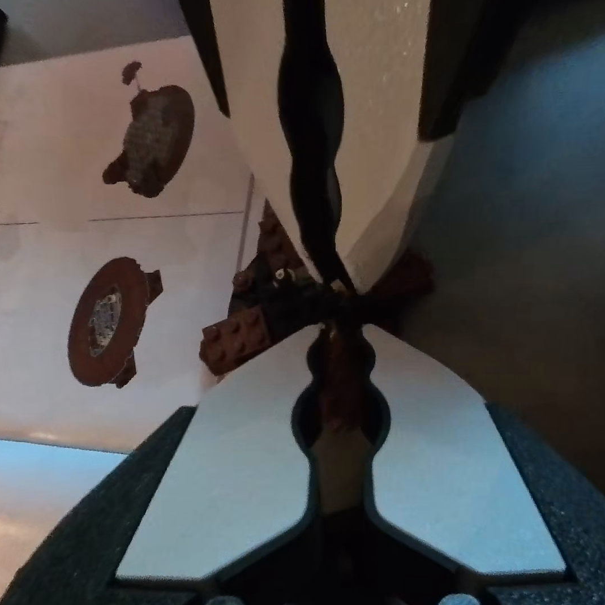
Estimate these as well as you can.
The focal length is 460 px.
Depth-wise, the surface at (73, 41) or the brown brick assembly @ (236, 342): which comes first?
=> the brown brick assembly @ (236, 342)
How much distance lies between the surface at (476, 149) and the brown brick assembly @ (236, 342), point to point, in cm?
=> 11.3 centimeters
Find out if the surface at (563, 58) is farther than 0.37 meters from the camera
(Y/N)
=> N
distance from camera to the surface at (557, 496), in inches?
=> 2.7 inches
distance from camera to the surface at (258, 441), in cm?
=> 8.5 centimeters
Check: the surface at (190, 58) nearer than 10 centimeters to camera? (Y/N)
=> N
